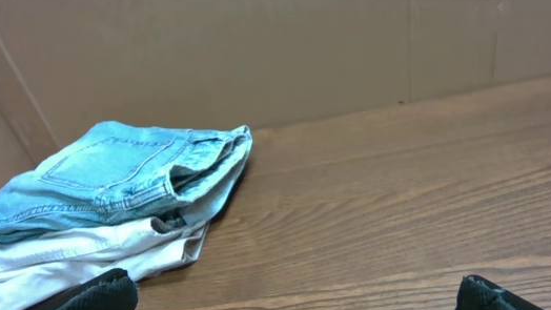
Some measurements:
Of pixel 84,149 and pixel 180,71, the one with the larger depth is pixel 180,71.
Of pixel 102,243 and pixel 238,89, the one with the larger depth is pixel 238,89.
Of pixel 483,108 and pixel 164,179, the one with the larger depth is pixel 483,108.
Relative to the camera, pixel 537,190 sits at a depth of 0.335 m.
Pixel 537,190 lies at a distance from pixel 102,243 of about 0.445 m.
